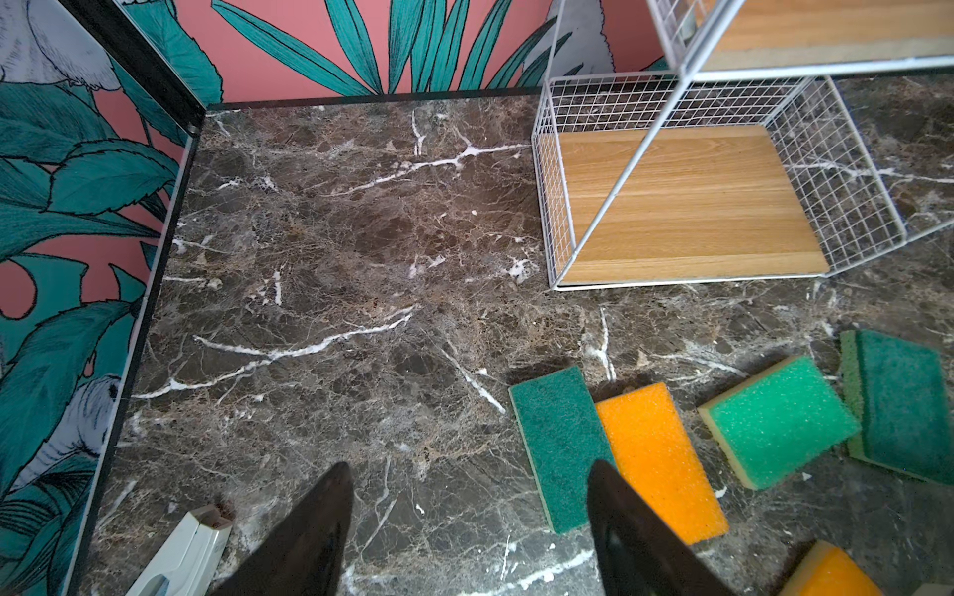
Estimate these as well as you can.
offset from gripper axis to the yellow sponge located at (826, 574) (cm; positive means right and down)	[29, 22]
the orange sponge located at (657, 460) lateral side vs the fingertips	right
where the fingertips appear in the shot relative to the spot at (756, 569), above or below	above
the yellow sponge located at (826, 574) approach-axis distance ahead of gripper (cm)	8
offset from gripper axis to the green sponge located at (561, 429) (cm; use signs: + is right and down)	[9, 15]
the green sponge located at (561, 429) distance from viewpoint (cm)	30
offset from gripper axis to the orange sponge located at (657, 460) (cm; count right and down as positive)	[17, 17]
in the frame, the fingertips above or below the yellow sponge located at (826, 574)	above
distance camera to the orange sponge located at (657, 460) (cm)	29
